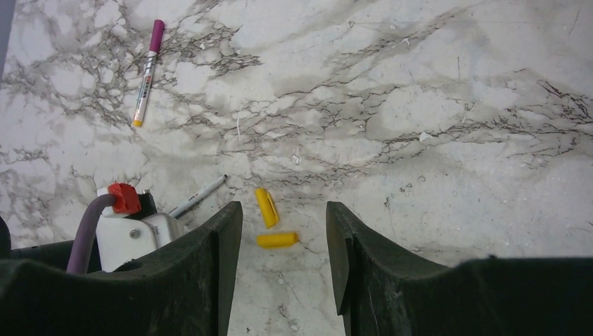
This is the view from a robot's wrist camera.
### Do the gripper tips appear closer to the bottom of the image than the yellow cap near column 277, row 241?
No.

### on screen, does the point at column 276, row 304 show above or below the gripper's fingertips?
Below.

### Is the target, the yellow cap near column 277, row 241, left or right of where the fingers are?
Left.

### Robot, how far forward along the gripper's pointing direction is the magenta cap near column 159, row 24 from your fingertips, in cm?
31.7 centimeters.

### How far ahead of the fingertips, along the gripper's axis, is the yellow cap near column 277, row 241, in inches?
2.2 inches.

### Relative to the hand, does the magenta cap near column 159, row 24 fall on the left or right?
Left.

